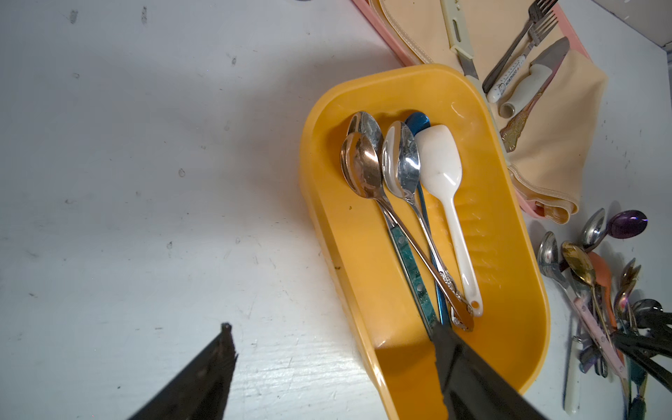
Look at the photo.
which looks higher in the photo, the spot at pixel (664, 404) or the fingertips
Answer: the fingertips
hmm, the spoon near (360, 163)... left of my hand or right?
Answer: right
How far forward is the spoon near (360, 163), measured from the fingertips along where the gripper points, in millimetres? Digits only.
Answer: 121
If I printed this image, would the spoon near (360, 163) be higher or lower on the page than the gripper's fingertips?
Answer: higher
